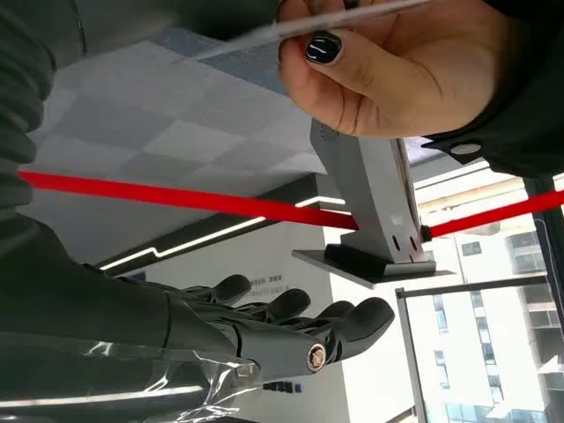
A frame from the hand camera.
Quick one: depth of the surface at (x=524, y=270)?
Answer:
301.1 cm
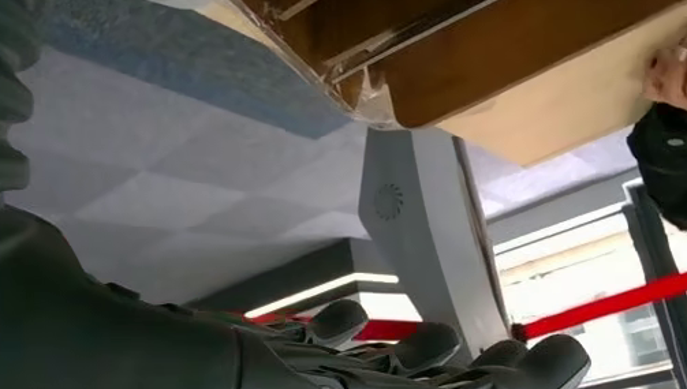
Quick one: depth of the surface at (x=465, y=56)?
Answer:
20.9 cm
